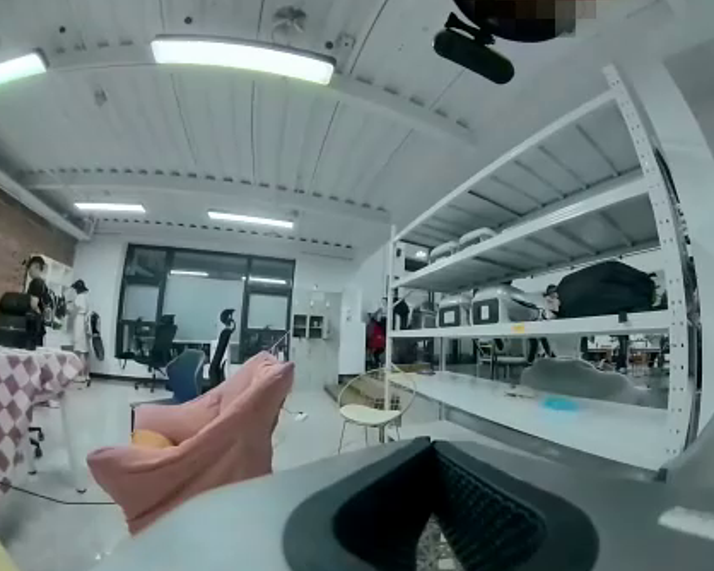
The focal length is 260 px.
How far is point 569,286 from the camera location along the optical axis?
724mm

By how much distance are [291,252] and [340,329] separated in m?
1.695

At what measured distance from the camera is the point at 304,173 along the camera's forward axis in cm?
309.9

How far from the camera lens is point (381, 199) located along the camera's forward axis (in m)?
3.513

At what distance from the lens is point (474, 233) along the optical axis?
151.6 centimetres

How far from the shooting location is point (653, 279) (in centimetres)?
53.6

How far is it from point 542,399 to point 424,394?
2.272ft

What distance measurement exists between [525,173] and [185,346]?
533.5 cm

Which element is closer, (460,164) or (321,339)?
(460,164)

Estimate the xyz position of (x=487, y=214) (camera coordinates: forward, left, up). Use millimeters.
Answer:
(1607, -878, 516)

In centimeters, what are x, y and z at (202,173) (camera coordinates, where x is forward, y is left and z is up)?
(310.4, 199.5, 141.4)

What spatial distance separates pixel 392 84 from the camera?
5.811 feet

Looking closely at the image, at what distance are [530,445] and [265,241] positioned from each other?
490.6 cm

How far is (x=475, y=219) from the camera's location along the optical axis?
5.571 feet

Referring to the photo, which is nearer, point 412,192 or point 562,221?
point 562,221

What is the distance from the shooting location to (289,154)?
9.066 feet

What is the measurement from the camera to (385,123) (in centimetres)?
220.1

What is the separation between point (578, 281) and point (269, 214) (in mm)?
4163

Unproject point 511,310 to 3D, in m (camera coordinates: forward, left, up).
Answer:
(1.160, -0.790, -0.118)

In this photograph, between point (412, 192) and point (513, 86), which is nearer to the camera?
point (513, 86)

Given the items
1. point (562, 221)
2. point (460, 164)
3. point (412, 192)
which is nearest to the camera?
point (562, 221)

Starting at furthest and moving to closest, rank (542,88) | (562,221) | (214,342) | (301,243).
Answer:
1. (301,243)
2. (214,342)
3. (542,88)
4. (562,221)

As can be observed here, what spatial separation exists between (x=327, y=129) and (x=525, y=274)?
7.166 ft
